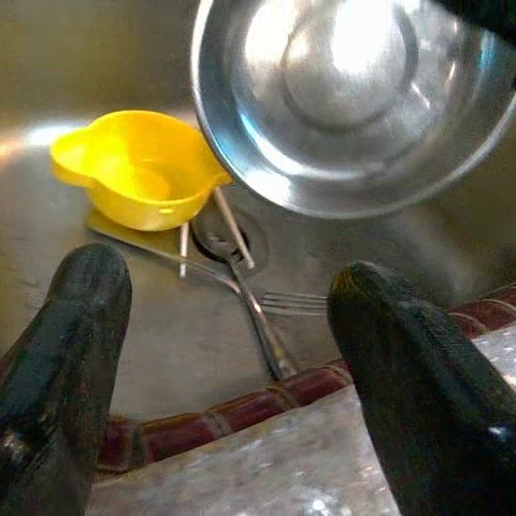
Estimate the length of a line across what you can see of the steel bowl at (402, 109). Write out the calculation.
Real size ≈ 15.6 cm
Edges: (197, 109), (514, 109)
Size in the image = 514 − 197 = 317 px
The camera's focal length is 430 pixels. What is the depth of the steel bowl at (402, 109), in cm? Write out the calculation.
Distance = focal length × real size ÷ size in the image = 430 × 15.6 ÷ 317 = 21.2 cm
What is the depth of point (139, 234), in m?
0.34
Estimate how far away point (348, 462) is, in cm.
8.6
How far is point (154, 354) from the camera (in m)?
0.29
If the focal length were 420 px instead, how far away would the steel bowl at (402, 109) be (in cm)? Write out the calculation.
Distance = focal length × real size ÷ size in the image = 420 × 15.6 ÷ 317 = 20.7 cm
